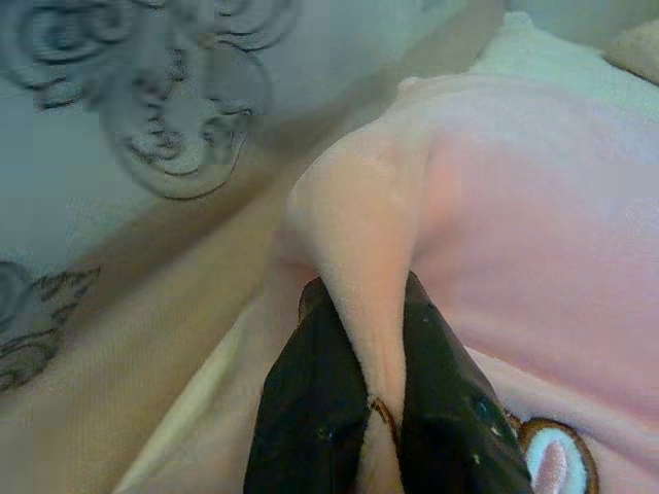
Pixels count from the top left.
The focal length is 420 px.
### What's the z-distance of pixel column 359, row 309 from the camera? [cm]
6.6 cm.

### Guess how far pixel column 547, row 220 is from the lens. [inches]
4.5 in.

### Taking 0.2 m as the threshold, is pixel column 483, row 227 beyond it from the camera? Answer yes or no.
No.

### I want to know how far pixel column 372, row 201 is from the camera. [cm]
8.3 cm.

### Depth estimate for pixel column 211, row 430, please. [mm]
109 mm.

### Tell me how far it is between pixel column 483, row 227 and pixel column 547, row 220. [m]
0.020 m.

